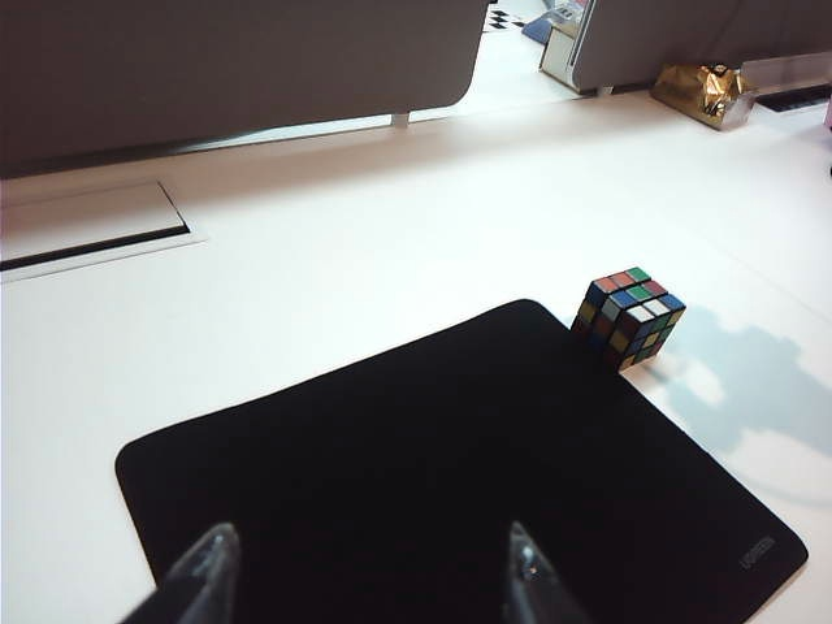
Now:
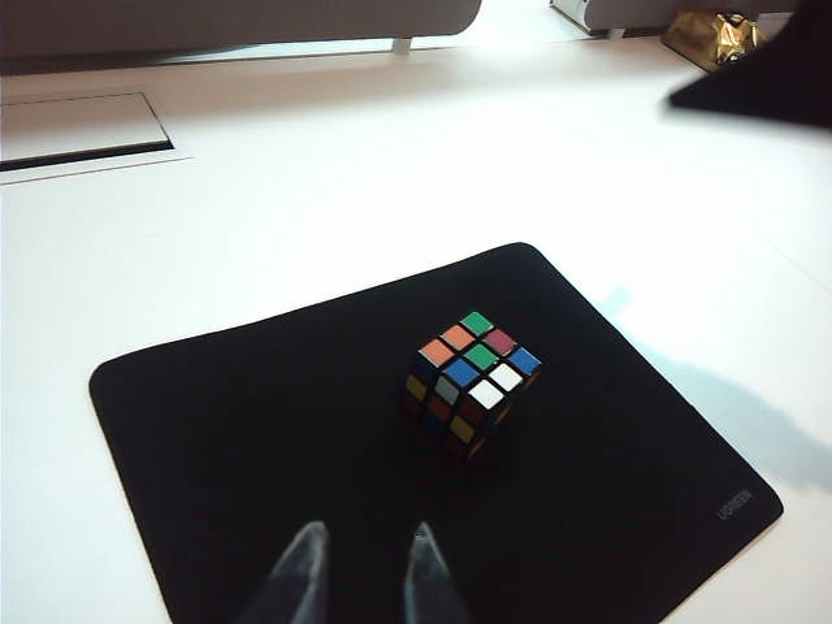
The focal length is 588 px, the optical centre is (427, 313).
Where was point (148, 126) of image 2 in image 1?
[165, 213]
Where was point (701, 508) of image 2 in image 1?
[723, 557]
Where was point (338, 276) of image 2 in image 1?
[350, 343]
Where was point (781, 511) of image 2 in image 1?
[806, 556]
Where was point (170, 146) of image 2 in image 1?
[187, 230]
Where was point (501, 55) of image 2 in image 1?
[495, 120]
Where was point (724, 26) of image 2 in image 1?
[709, 77]
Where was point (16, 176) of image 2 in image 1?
[44, 268]
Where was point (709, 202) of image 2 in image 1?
[708, 246]
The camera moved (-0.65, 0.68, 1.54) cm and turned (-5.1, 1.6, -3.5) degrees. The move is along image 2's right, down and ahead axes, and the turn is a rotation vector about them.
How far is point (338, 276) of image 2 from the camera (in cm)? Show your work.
Match in image 1: (350, 343)
Lens distortion: small
Corrected for the turn = (350, 343) rotated by (5.1, -1.6, 3.5) degrees = (333, 285)
Disparity in y = 285 − 276 = 9 px, too small to triangulate
Depth ≈ 45.7 cm
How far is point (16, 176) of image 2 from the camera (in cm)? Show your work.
Match in image 1: (44, 268)
Lens distortion: small
Corrected for the turn = (44, 268) rotated by (5.1, -1.6, 3.5) degrees = (20, 189)
Disparity in y = 189 − 176 = 13 px
Pixels from centre = 189 − 313 = -124 px
Depth = (focal length × move down − pixels from centre × move ahead) ÷ disparity = (588 × 0.68 − (-124) × 1.54) ÷ 13 = (399.84 − (-190.96)) ÷ 13 = 590.8 ÷ 13 = 45.4 cm
